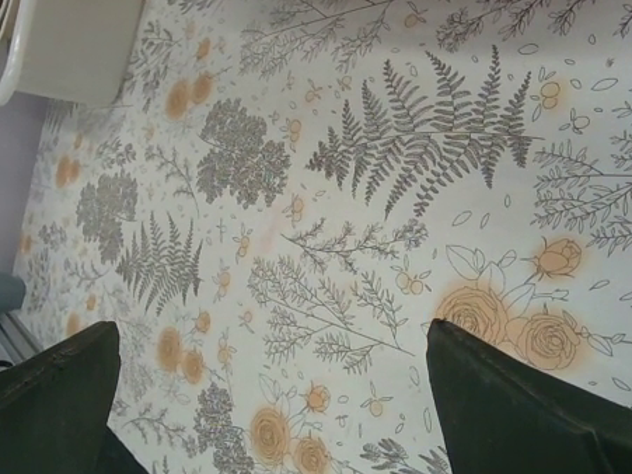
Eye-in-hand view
### I need to know which is nearer the camera, the spot at 21,49 or the spot at 101,352.
spot at 101,352

### Could you estimate how far the spot at 471,365 is from the camera (cm)?
11.5

### How far does the spot at 471,365 sit from the spot at 21,49 (cm)?
53.9

### Depth reading at the spot at 470,281 (cm)?
29.6

### which one closer to camera, the spot at 624,401 or the spot at 478,432?
spot at 478,432

### Say the depth of the spot at 0,391. Give it in cm.
8.8

### For the log: distance between the spot at 0,391 and the spot at 624,401 (cm)?
24.2

